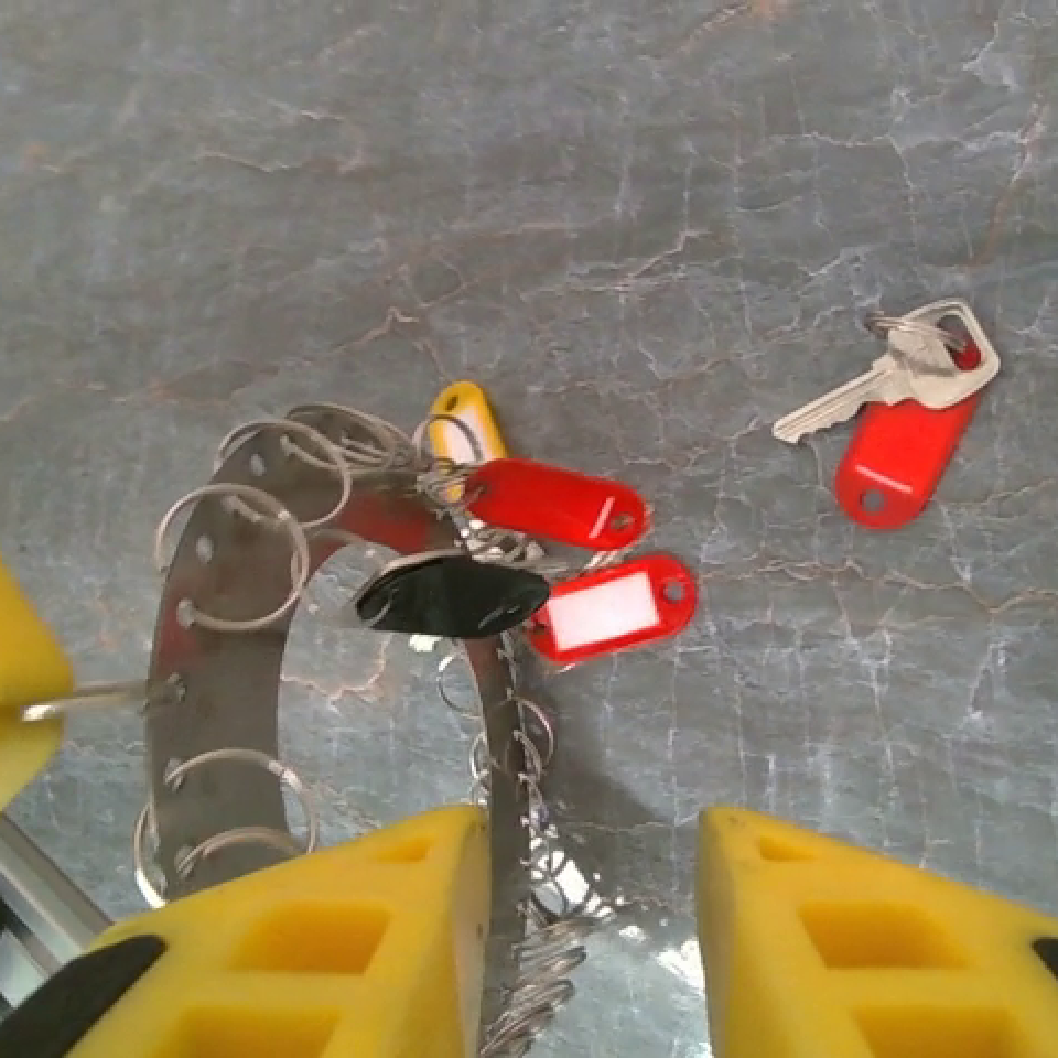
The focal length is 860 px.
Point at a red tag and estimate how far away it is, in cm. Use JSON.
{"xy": [895, 461], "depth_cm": 20.2}
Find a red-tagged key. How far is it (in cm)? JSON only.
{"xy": [631, 605], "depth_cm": 22.5}
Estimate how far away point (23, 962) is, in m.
0.339
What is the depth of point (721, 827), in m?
0.083
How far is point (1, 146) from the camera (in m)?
0.441
